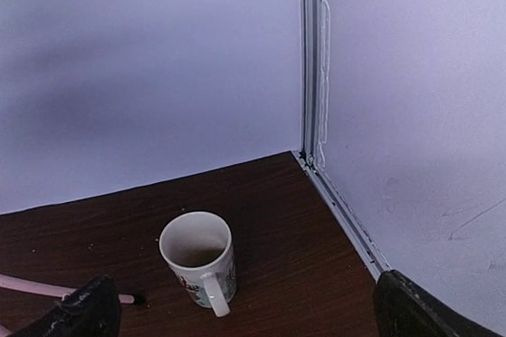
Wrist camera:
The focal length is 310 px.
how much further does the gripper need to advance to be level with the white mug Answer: about 24.9 cm
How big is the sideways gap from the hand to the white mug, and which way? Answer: left 6.6 cm
